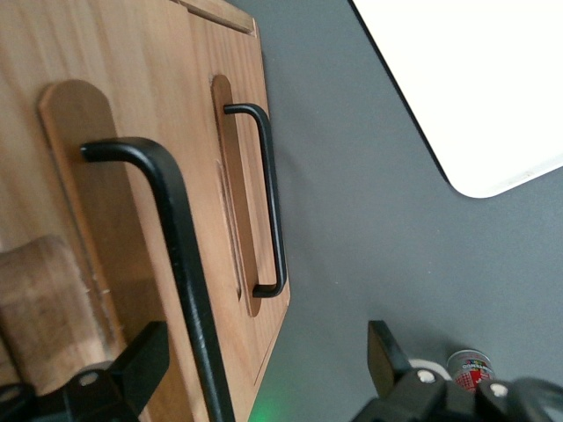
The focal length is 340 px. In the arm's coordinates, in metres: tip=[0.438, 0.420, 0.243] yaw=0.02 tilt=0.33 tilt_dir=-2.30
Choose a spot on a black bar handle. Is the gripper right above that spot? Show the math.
Black bar handle: pixel (262, 290)
Where the gripper would land: (328, 177)
Offset right in the image: about -0.042 m
Offset up in the image: about -0.072 m
Image right, in the arm's axes = (cos(yaw), sin(yaw)) = (cos(0.02), sin(0.02)) = (1.000, 0.020)
Image up, in the arm's axes = (-sin(yaw), cos(yaw)) = (-0.020, 1.000)
Move = offset right * image right + offset up * image up = -0.042 * (1.000, 0.020) + (-0.072) * (-0.020, 1.000) = (-0.041, -0.073) m
Goal = tip + move = (0.438, 0.420) + (-0.041, -0.073) = (0.397, 0.347) m
Distance to move = sqrt((-0.041)^2 + (-0.073)^2) = 0.084 m
Lined up (within 0.02 m)? 0.084 >= 0.02, so no
